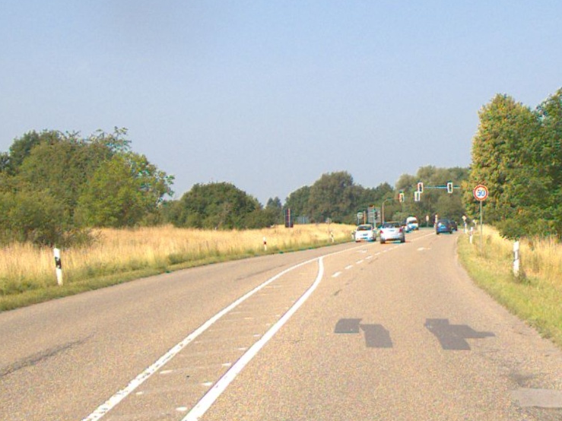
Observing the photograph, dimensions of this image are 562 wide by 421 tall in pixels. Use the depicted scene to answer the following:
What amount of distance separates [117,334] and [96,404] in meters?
6.63

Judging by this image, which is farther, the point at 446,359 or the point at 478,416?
the point at 446,359

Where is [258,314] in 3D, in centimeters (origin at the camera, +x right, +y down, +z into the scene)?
(-38, 167, 2068)

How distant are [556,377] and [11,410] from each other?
5.50 meters

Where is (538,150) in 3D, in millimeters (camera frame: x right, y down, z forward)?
(10089, -2241, 47642)

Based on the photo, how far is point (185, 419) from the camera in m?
9.63

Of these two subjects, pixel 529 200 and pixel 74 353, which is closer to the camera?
pixel 74 353

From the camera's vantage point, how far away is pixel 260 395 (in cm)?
1103

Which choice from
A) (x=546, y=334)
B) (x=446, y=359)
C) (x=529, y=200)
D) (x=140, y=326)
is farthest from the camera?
(x=529, y=200)

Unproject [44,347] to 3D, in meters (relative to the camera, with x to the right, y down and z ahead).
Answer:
(-2.89, 1.61, 15.31)

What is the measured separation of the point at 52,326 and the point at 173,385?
7593 millimetres

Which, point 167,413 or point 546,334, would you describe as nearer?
point 167,413

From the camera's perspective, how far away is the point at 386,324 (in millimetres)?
18575

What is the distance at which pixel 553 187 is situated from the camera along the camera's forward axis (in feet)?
159

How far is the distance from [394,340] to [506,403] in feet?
18.1

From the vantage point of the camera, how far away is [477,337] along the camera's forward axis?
656 inches

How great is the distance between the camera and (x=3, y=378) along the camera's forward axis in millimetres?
12296

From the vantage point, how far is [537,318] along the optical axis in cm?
1876

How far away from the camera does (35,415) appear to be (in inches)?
388

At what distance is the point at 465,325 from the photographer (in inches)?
727

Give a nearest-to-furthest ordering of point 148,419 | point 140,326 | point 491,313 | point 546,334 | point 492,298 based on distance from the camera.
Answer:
point 148,419 → point 546,334 → point 140,326 → point 491,313 → point 492,298

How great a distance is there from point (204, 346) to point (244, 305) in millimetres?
7624

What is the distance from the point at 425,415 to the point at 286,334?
23.4ft
